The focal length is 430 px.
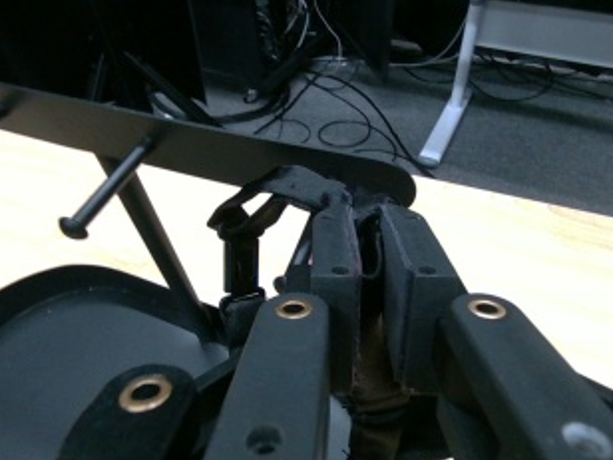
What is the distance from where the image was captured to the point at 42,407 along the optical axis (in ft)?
0.92

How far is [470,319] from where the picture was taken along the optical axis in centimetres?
6.8

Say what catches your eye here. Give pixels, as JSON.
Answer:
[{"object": "black strap", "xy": [241, 235]}]

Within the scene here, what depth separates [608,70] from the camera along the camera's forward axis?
1599 mm

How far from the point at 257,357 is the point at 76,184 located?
0.44 meters

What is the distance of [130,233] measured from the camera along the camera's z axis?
1.256ft

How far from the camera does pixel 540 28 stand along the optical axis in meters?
1.29

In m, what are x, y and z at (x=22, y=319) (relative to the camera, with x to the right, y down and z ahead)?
(-0.207, 0.066, 0.327)

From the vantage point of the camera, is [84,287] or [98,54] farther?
[98,54]

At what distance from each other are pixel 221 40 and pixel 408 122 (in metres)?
0.72

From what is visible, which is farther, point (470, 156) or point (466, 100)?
point (466, 100)

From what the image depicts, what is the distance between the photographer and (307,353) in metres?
0.06

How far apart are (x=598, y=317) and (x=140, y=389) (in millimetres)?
320

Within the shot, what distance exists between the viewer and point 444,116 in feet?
4.91

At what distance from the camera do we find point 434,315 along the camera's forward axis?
3.03 inches

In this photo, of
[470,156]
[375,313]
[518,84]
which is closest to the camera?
[375,313]

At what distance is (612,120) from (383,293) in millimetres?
1785

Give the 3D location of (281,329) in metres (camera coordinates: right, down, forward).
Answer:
(-0.004, 0.016, 0.068)
